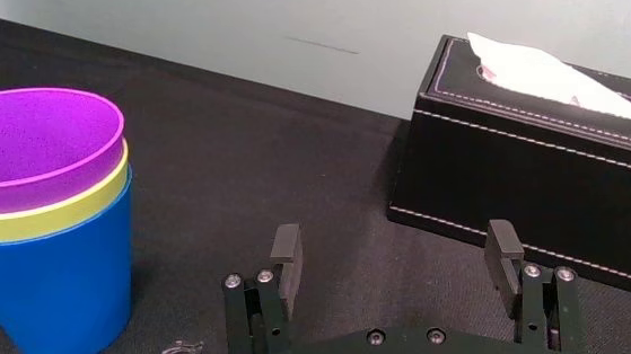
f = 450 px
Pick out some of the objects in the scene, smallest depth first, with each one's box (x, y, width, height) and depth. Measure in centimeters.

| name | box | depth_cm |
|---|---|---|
| yellow plastic cup | [0, 140, 129, 102] | 14.2 |
| purple plastic cup | [0, 88, 124, 125] | 18.1 |

